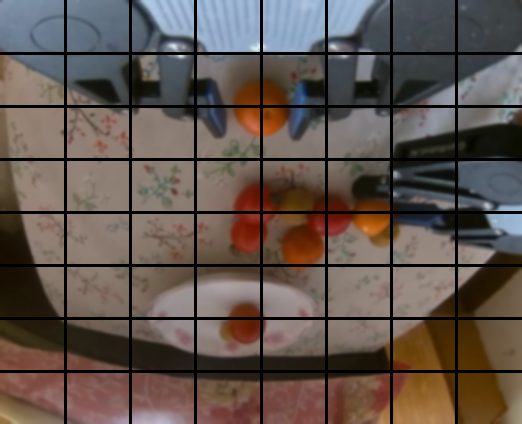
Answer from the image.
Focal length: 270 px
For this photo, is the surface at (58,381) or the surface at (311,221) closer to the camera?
The surface at (311,221).

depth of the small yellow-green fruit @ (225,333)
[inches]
12.0 inches.

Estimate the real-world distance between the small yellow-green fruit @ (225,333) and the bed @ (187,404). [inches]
5.6 inches.

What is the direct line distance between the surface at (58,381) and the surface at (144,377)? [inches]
5.1 inches.

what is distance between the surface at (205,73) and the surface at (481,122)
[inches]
9.1 inches.

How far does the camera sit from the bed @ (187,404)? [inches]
12.2 inches.

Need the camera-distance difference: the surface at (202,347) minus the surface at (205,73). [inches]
6.9 inches.

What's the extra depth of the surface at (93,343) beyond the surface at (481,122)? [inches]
5.0 inches.

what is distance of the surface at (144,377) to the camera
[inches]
12.0 inches.

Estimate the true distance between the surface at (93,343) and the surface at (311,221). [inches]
13.5 inches.

